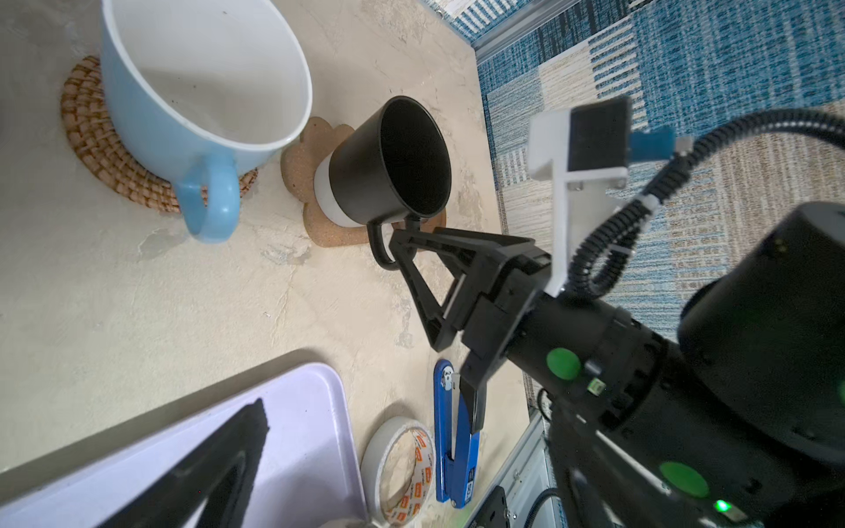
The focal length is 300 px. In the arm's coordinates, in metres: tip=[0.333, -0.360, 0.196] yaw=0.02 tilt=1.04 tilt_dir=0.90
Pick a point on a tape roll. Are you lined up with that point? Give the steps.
Tape roll: pixel (397, 510)
Spot straight below the gripper: (219, 379)
Gap right in the image ≈ 0.181 m
Gap up in the image ≈ -0.135 m
Image right, in the arm's axes = (cos(yaw), sin(yaw)) = (cos(0.02), sin(0.02)) = (1.000, 0.020)
Image up, in the arm's axes = (-sin(yaw), cos(yaw)) = (-0.020, 1.000)
Move = gap right × image right + gap up × image up = 0.181 × (1.000, 0.020) + (-0.135) × (-0.020, 1.000) = (0.184, -0.131) m
New position = tip + move = (0.333, -0.360) + (0.184, -0.131) = (0.517, -0.491) m
Length of the move = √(0.184² + (-0.131)²) = 0.226 m
Lined up (within 0.02 m)? 0.226 ≥ 0.02, so no
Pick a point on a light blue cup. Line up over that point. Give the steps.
Light blue cup: pixel (212, 136)
Spot straight below the gripper: (219, 379)
Gap right in the image ≈ -0.050 m
Gap up in the image ≈ 0.104 m
Image right, in the arm's axes = (cos(yaw), sin(yaw)) = (cos(0.02), sin(0.02)) = (1.000, 0.020)
Image up, in the arm's axes = (-sin(yaw), cos(yaw)) = (-0.020, 1.000)
Move = gap right × image right + gap up × image up = -0.050 × (1.000, 0.020) + 0.104 × (-0.020, 1.000) = (-0.052, 0.103) m
New position = tip + move = (0.333, -0.360) + (-0.052, 0.103) = (0.281, -0.257) m
Length of the move = √((-0.052)² + 0.103²) = 0.115 m
Lined up to begin with (within 0.02 m)? 0.115 ≥ 0.02, so no
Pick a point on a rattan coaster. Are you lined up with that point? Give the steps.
Rattan coaster: pixel (92, 136)
Spot straight below the gripper: (219, 379)
Gap right in the image ≈ -0.089 m
Gap up in the image ≈ 0.135 m
Image right, in the arm's axes = (cos(yaw), sin(yaw)) = (cos(0.02), sin(0.02)) = (1.000, 0.020)
Image up, in the arm's axes = (-sin(yaw), cos(yaw)) = (-0.020, 1.000)
Move = gap right × image right + gap up × image up = -0.089 × (1.000, 0.020) + 0.135 × (-0.020, 1.000) = (-0.092, 0.133) m
New position = tip + move = (0.333, -0.360) + (-0.092, 0.133) = (0.241, -0.227) m
Length of the move = √((-0.092)² + 0.133²) = 0.162 m
Lined up (within 0.02 m)? 0.162 ≥ 0.02, so no
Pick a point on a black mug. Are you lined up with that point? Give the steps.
Black mug: pixel (383, 180)
Spot straight below the gripper: (219, 379)
Gap right in the image ≈ 0.052 m
Gap up in the image ≈ 0.126 m
Image right, in the arm's axes = (cos(yaw), sin(yaw)) = (cos(0.02), sin(0.02)) = (1.000, 0.020)
Image up, in the arm's axes = (-sin(yaw), cos(yaw)) = (-0.020, 1.000)
Move = gap right × image right + gap up × image up = 0.052 × (1.000, 0.020) + 0.126 × (-0.020, 1.000) = (0.049, 0.127) m
New position = tip + move = (0.333, -0.360) + (0.049, 0.127) = (0.382, -0.233) m
Length of the move = √(0.049² + 0.127²) = 0.136 m
Lined up (within 0.02 m)? 0.136 ≥ 0.02, so no
